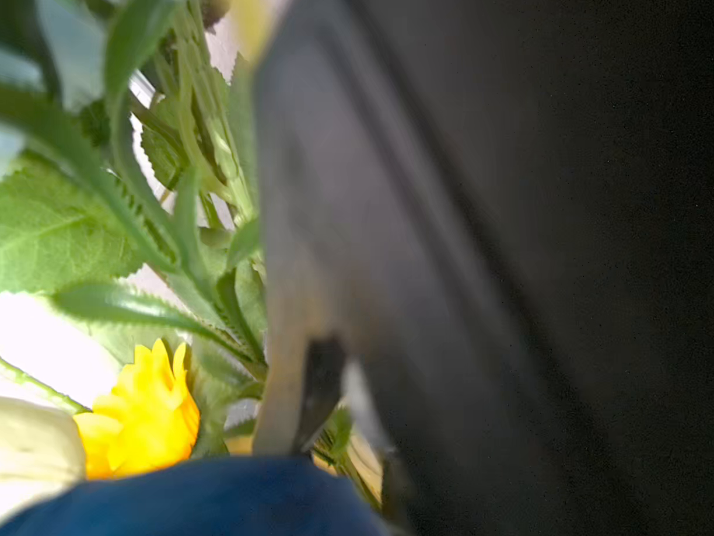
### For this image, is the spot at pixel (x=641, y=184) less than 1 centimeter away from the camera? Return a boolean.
false

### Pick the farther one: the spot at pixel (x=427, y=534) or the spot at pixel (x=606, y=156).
the spot at pixel (x=427, y=534)

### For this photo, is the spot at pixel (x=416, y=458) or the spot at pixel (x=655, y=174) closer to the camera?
the spot at pixel (x=655, y=174)

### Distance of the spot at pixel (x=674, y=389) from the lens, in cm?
2.9 centimeters

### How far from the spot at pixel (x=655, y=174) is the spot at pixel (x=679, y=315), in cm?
0.9 centimeters

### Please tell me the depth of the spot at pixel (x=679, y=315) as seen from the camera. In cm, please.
2.8 centimeters

